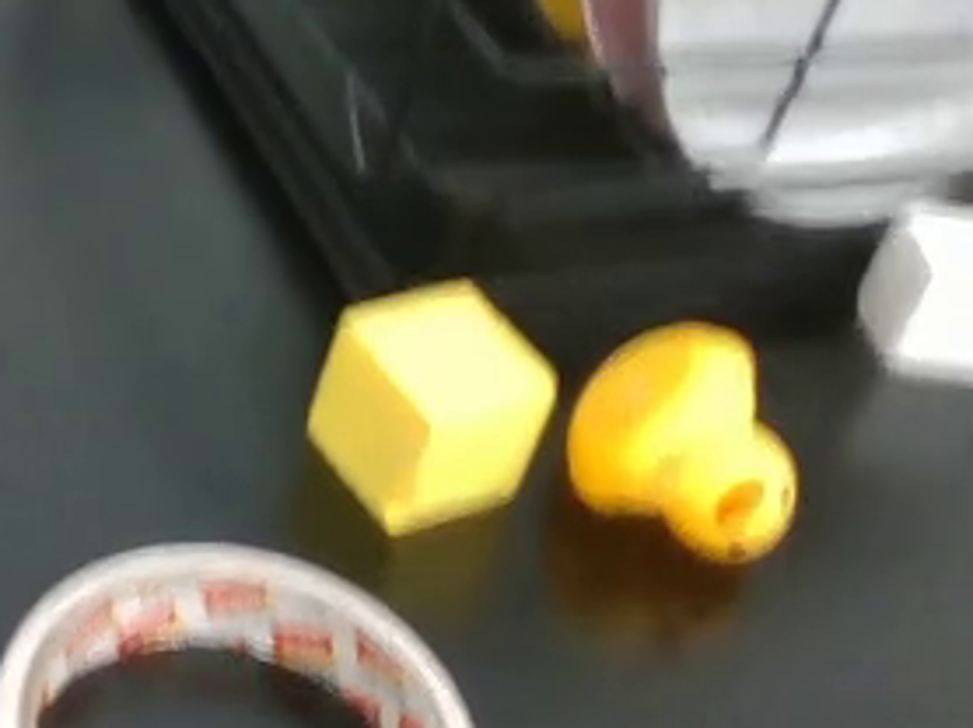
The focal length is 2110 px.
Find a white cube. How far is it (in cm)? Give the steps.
Pixel: (964, 285)
Endpoints: (946, 379), (970, 209)
Apparent size = √((970 - 946)² + (379 - 209)²) = 172 px
Real size ≈ 4.5 cm
Depth = focal length × real size / apparent size = 2110 × 4.5 / 172 = 55.2 cm
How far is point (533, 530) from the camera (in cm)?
48.1
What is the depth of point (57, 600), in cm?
40.9
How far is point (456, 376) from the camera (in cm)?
46.3
